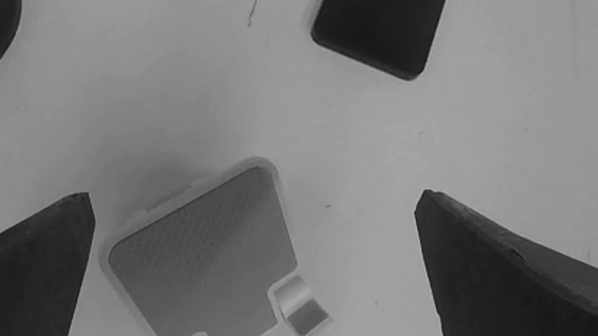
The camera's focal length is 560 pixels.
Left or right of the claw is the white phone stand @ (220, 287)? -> Left.
